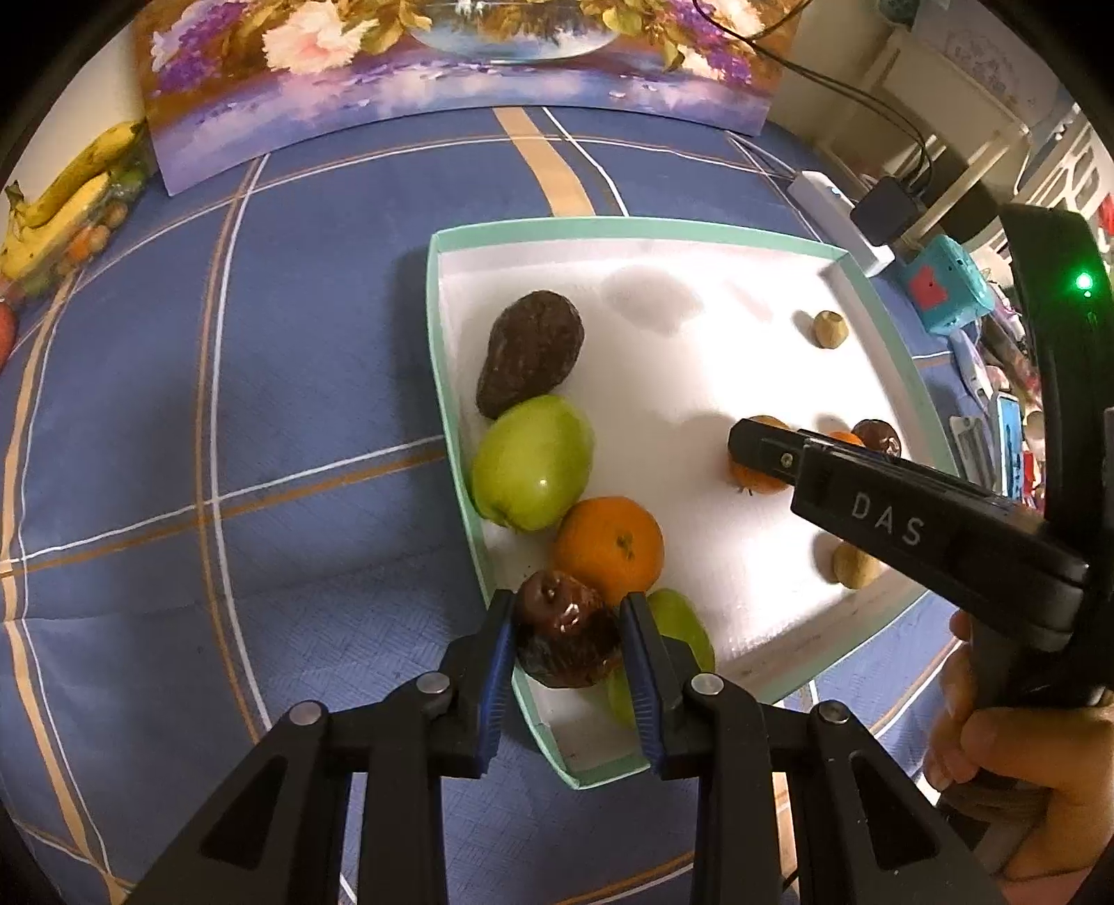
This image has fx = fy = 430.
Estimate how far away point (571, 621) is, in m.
0.111
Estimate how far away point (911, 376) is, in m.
0.216
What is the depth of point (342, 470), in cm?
15.7
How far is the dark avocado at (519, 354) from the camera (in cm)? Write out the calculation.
Physical size ~ 3.4 cm
Edge pixels: (487, 344), (570, 371)
Apparent size = sqrt((570 - 487)**2 + (371 - 344)**2) = 87 px
Depth = focal length * physical size / apparent size = 430 * 3.4 / 87 = 16.8 cm
